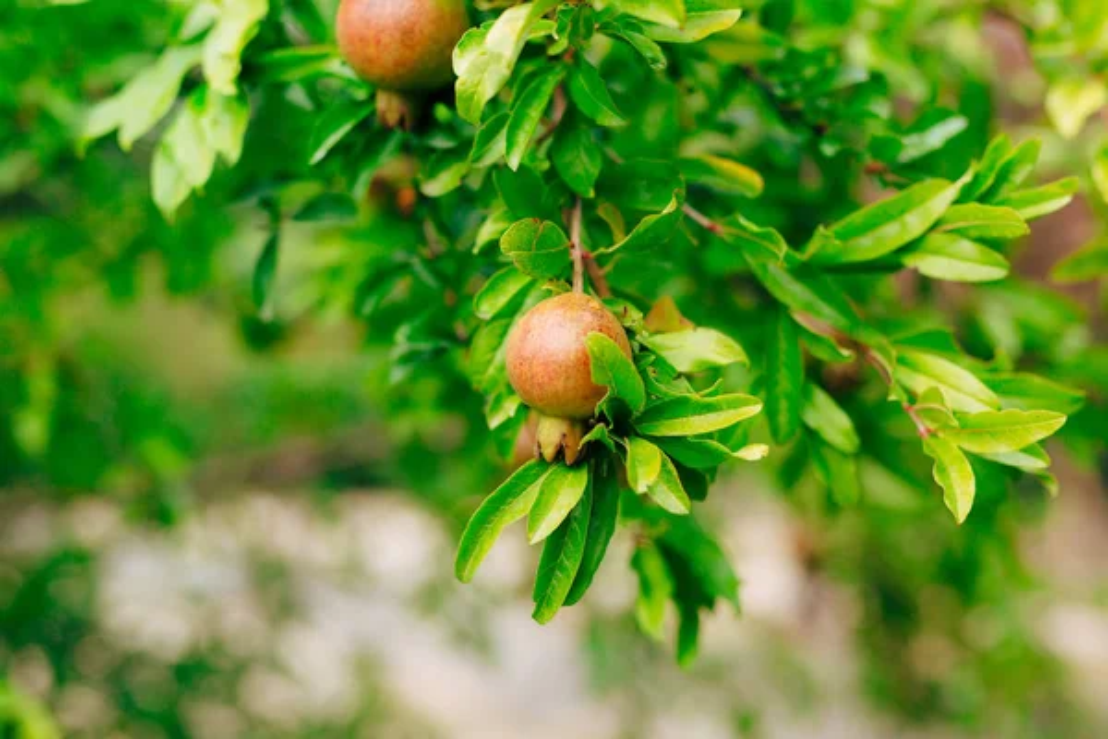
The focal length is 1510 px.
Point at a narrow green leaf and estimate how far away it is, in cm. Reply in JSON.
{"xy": [889, 224], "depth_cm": 72.7}
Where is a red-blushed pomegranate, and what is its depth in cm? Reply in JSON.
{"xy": [560, 355], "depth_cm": 62.0}
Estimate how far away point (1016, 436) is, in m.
0.67
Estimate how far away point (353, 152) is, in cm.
75.9
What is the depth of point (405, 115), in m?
0.72
